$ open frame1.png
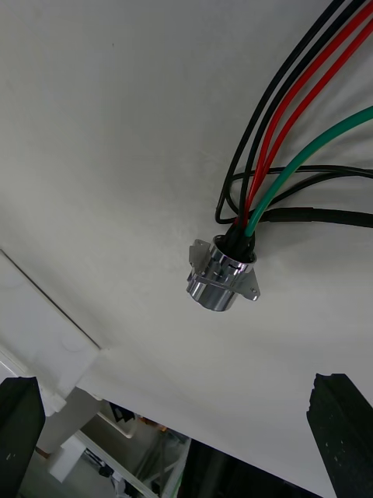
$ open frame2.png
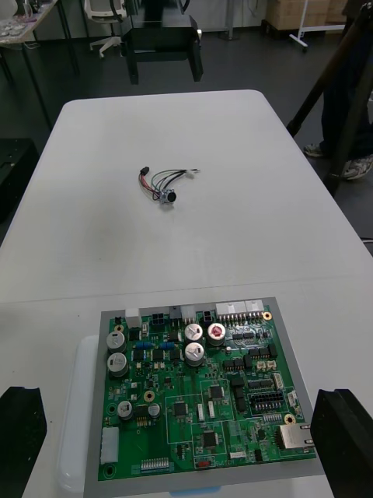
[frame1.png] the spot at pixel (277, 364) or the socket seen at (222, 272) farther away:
the spot at pixel (277, 364)
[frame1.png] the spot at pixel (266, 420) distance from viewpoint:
27.1cm
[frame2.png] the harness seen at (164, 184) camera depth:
73.9cm
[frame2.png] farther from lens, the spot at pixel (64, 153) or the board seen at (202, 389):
the spot at pixel (64, 153)
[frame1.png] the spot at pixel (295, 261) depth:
14.4cm
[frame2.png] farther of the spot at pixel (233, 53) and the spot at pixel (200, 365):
the spot at pixel (233, 53)
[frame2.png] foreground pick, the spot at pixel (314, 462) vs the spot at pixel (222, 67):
the spot at pixel (314, 462)
